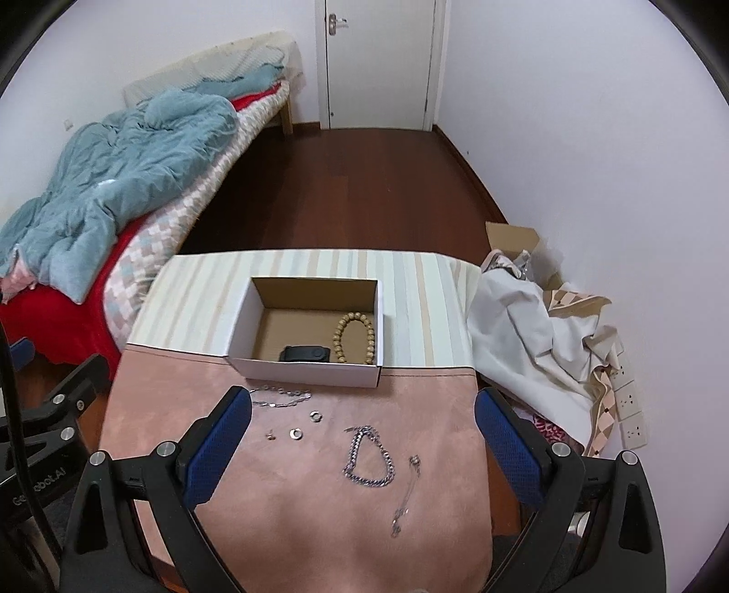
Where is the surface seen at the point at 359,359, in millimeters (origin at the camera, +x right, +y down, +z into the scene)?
(-4, 67, 371)

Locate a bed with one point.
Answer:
(91,205)

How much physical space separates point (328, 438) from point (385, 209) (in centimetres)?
118.3

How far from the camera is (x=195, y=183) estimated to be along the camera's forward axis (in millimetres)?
666

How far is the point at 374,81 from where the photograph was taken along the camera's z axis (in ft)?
5.436

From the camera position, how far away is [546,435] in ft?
1.801

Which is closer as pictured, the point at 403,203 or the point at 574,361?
the point at 574,361

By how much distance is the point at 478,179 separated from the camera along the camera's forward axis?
1.399 meters

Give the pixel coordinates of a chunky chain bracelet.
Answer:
[369, 456]

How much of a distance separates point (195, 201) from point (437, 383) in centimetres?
75.6

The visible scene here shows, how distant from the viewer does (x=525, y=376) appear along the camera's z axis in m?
0.638

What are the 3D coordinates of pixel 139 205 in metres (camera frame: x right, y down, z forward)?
(-0.530, -0.248, 0.474)

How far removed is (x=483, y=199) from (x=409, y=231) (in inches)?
22.08

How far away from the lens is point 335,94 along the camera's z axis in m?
1.738

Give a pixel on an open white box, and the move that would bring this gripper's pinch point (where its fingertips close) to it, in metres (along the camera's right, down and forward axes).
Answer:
[310, 372], offset (-0.060, 0.035, 0.181)

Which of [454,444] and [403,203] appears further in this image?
[403,203]

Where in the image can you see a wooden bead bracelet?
(356,338)

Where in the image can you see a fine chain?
(280, 397)

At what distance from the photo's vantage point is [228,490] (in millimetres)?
263

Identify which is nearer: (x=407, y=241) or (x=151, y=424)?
(x=151, y=424)

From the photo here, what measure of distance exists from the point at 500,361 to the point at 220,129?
3.972 ft

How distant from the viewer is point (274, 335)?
38.9 cm

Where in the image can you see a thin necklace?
[396,527]
